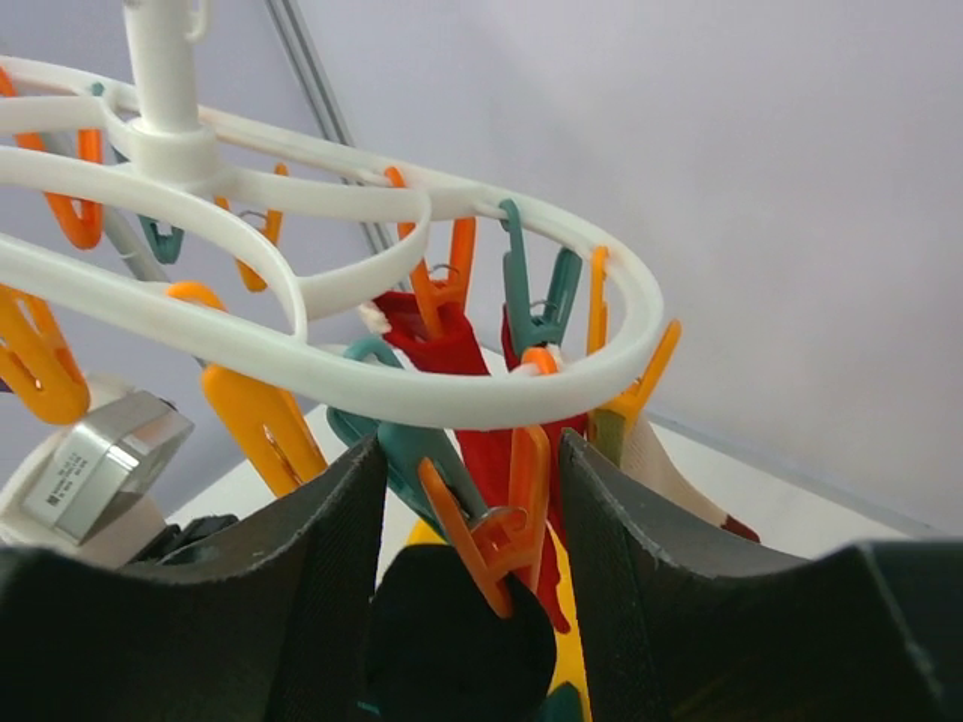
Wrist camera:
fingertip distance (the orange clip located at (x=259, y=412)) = 5.3 cm
